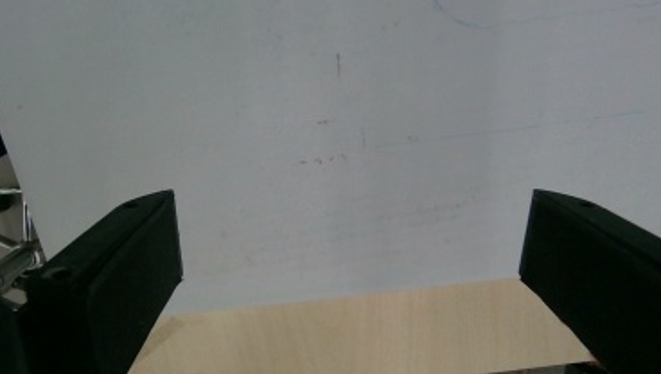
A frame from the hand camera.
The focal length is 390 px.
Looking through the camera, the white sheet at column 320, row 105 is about 26.7 cm away.
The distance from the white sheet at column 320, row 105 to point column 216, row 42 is 7.9 cm.
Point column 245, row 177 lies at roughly 27.9 cm from the camera.
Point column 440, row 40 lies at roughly 25.9 cm from the camera.
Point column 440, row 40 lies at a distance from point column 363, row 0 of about 5.7 cm.
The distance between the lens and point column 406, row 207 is 29.7 cm.
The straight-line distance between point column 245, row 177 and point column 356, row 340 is 18.3 cm.
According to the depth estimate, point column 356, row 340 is 35.1 cm from the camera.
